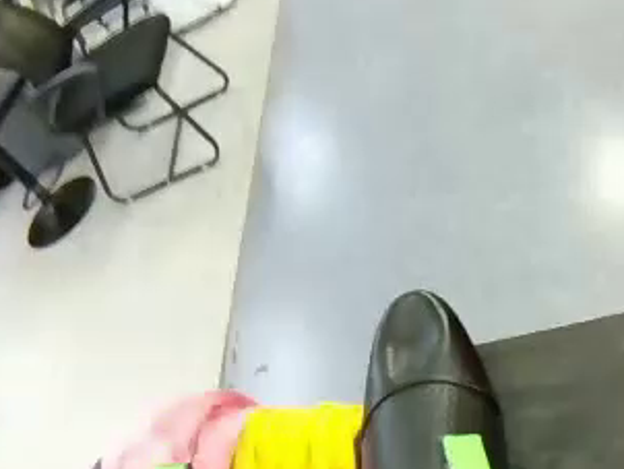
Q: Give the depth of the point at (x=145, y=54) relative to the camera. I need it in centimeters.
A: 239.7 cm
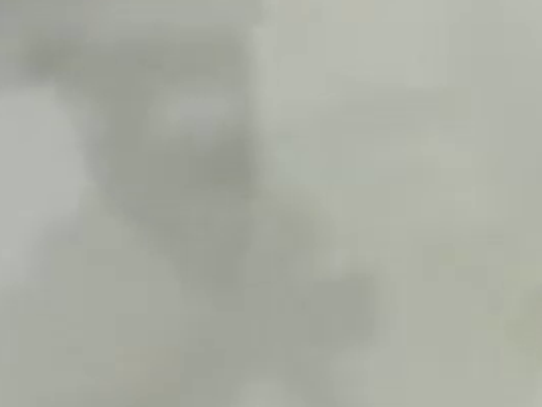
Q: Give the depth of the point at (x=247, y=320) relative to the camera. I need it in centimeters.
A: 29.9 cm
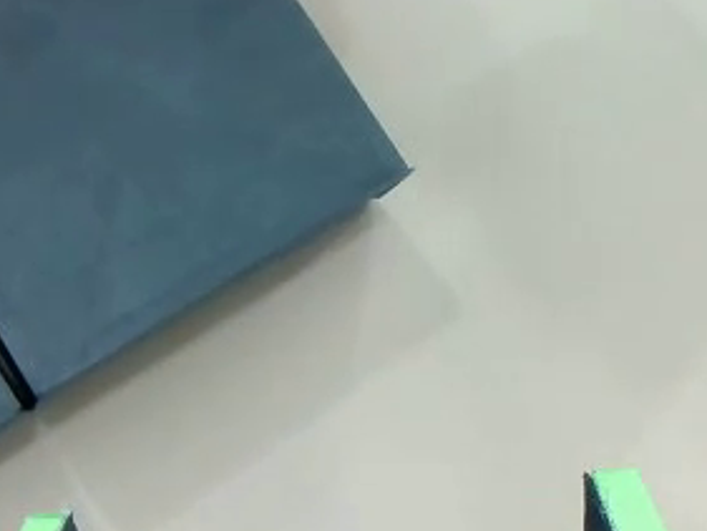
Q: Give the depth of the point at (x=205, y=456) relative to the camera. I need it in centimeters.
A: 44.0 cm
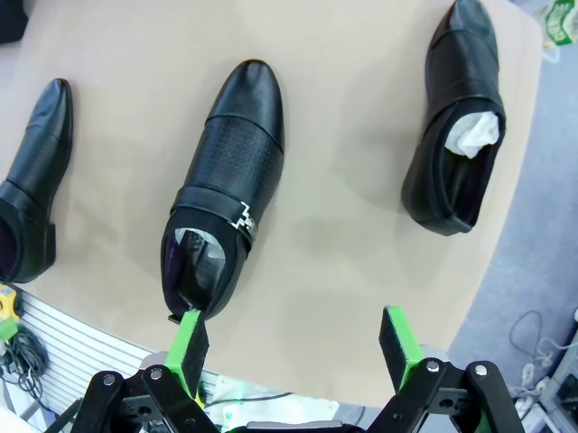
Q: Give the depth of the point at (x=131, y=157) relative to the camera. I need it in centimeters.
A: 35.8 cm
